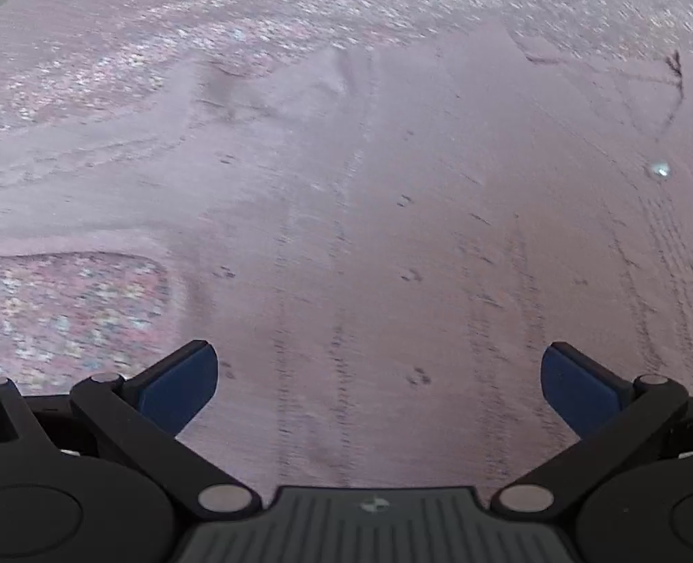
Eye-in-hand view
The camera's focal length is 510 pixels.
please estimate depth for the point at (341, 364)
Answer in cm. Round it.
I'd say 19 cm.

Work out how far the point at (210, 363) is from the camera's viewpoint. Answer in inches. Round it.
Close to 5 in.

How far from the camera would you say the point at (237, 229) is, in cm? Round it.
Its depth is about 24 cm.

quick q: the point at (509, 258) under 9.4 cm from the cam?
no

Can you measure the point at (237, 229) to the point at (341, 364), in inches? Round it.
~3 in

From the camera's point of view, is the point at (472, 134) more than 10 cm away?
yes

